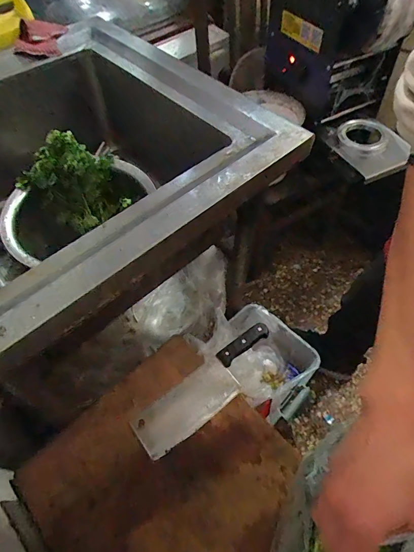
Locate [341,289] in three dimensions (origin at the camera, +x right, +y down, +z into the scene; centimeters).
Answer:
(49.6, 4.9, 128.4)

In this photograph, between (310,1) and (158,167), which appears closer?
(310,1)

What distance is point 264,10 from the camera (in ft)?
3.320

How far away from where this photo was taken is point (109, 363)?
791mm

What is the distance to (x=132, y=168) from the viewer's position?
2.194 feet

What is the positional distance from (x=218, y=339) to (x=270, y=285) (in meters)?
0.550

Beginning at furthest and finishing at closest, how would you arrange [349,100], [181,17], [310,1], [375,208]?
[375,208] → [181,17] → [349,100] → [310,1]

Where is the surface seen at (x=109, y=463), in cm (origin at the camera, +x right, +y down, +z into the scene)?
(-15.2, 29.4, 54.7)

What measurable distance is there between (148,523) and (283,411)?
36.1 cm

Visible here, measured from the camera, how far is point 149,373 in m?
0.639

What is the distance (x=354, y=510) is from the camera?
293mm

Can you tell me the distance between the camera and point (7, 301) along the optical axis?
390 mm

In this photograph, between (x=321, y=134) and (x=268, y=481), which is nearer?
(x=268, y=481)

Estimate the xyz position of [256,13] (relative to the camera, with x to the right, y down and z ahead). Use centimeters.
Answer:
(14.3, -74.8, 99.6)

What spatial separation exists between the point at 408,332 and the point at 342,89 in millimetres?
789

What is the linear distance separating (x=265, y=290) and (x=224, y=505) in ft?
2.735

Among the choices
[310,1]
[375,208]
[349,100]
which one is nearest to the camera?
[310,1]

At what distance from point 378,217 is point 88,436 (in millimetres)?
1220

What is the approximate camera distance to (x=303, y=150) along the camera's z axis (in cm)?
54.5

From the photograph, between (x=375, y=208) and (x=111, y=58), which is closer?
(x=111, y=58)

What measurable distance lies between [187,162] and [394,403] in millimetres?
937

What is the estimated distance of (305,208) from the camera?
1.183m

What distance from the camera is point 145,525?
503 mm
